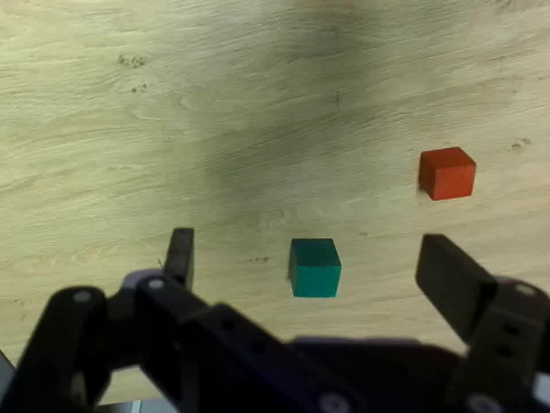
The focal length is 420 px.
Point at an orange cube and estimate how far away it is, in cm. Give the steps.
Location: (448, 173)
Edges: (444, 148), (449, 199)
Size in the image = √((449 - 444)² + (199 - 148)²) = 51 px
Physical size ≈ 5.4 cm
Depth = focal length · physical size / size in the image = 420 · 5.4 / 51 = 44.5 cm
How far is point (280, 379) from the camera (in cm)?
7.4
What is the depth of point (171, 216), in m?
0.493
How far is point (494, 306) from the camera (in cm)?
10.6
